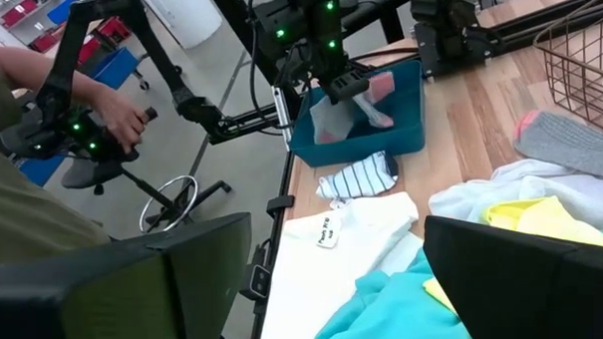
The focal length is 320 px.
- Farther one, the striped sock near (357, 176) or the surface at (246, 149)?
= surface at (246, 149)
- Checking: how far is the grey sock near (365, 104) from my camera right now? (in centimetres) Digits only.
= 58.3
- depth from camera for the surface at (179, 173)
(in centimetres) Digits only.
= 264.0
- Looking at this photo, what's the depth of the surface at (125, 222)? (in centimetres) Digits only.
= 244.6
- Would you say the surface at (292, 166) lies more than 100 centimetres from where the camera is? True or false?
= False.
